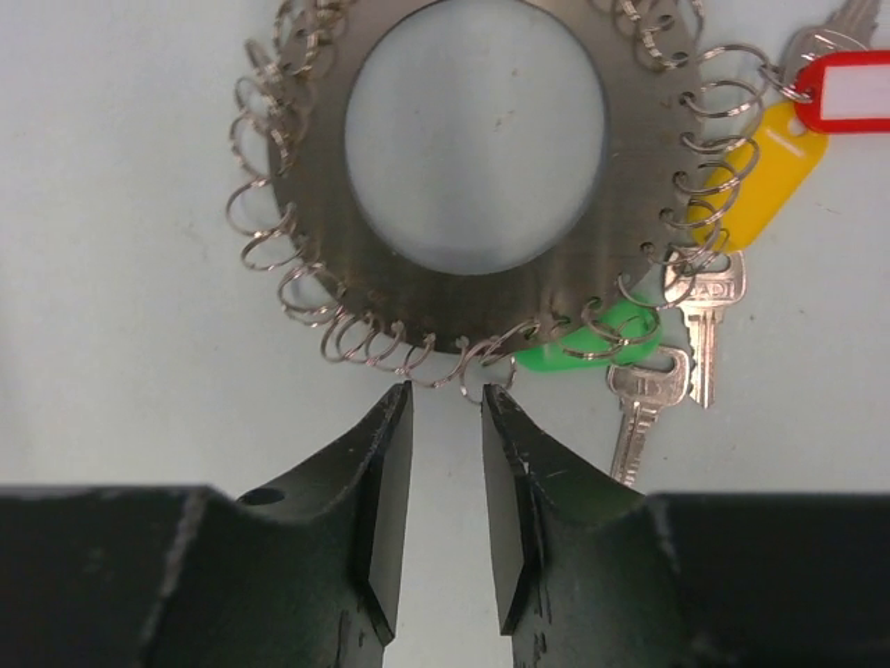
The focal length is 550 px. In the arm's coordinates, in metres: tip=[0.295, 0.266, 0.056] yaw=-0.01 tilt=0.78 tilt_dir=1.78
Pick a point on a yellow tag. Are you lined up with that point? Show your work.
Yellow tag: at (789, 156)
Where the gripper would land if it went straight down: (472, 371)
Offset right in the picture ≈ 0.095 m
Offset up in the picture ≈ 0.068 m
Picture right, in the arm's axes = (cos(yaw), sin(yaw)) = (cos(-0.01), sin(-0.01)) = (1.000, -0.010)
Picture up, in the arm's axes = (-sin(yaw), cos(yaw)) = (0.010, 1.000)
Move = offset right × picture right + offset up × picture up = 0.095 × (1.000, -0.010) + 0.068 × (0.010, 1.000) = (0.096, 0.067) m
New position = tip + move = (0.295, 0.266) + (0.096, 0.067) = (0.391, 0.333) m
Distance to move = √(0.096² + 0.067²) = 0.117 m
Lined up (within 0.02 m)? 0.117 ≥ 0.02, so no
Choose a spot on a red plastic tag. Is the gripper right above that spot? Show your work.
Red plastic tag: at (848, 82)
Where the gripper would land if it went straight down: (472, 371)
Offset right in the picture ≈ 0.109 m
Offset up in the picture ≈ 0.087 m
Picture right, in the arm's axes = (cos(yaw), sin(yaw)) = (cos(-0.01), sin(-0.01)) = (1.000, -0.010)
Picture up, in the arm's axes = (-sin(yaw), cos(yaw)) = (0.010, 1.000)
Move = offset right × picture right + offset up × picture up = 0.109 × (1.000, -0.010) + 0.087 × (0.010, 1.000) = (0.110, 0.086) m
New position = tip + move = (0.295, 0.266) + (0.110, 0.086) = (0.405, 0.352) m
Distance to move = √(0.110² + 0.086²) = 0.140 m
Lined up (within 0.02 m)? 0.140 ≥ 0.02, so no
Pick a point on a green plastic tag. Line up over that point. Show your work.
Green plastic tag: at (626, 316)
Where the gripper would land if it went straight down: (472, 371)
Offset right in the picture ≈ 0.050 m
Offset up in the picture ≈ 0.019 m
Picture right, in the arm's axes = (cos(yaw), sin(yaw)) = (cos(-0.01), sin(-0.01)) = (1.000, -0.010)
Picture up, in the arm's axes = (-sin(yaw), cos(yaw)) = (0.010, 1.000)
Move = offset right × picture right + offset up × picture up = 0.050 × (1.000, -0.010) + 0.019 × (0.010, 1.000) = (0.050, 0.018) m
New position = tip + move = (0.295, 0.266) + (0.050, 0.018) = (0.345, 0.284) m
Distance to move = √(0.050² + 0.018²) = 0.053 m
Lined up before the move (within 0.02 m)? 0.053 ≥ 0.02, so no
